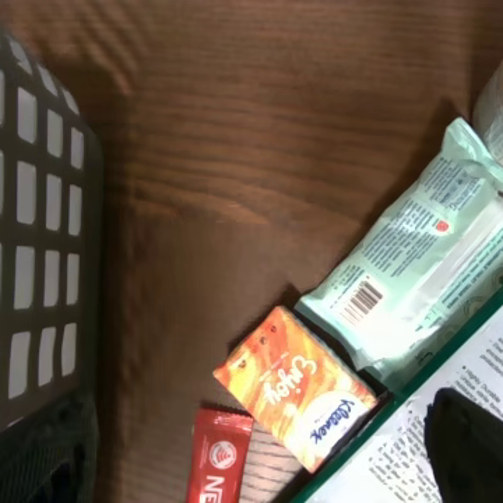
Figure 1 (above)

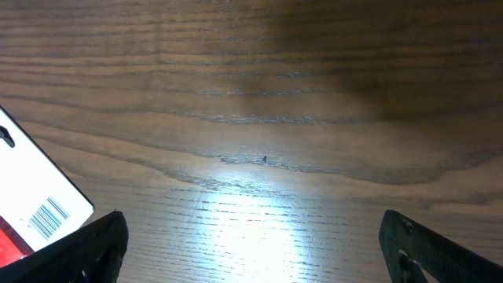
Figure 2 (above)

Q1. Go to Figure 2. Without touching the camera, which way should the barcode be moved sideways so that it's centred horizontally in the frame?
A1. right

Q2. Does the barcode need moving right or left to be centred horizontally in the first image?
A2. left

